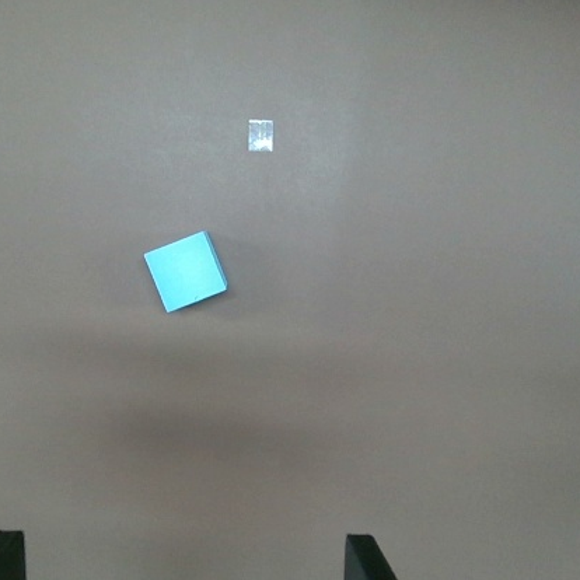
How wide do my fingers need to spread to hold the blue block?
6.4 centimeters

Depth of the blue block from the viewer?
52.3 centimeters

